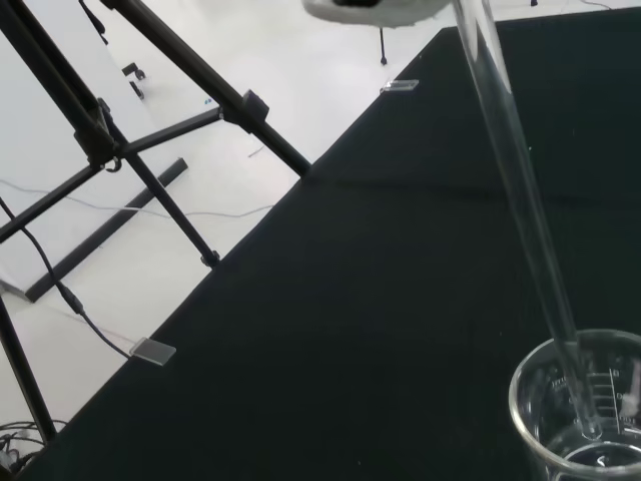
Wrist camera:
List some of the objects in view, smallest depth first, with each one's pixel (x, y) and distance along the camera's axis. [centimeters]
1. glass beaker: [542, 410], 27.6 cm
2. black metal tripod: [105, 147], 69.0 cm

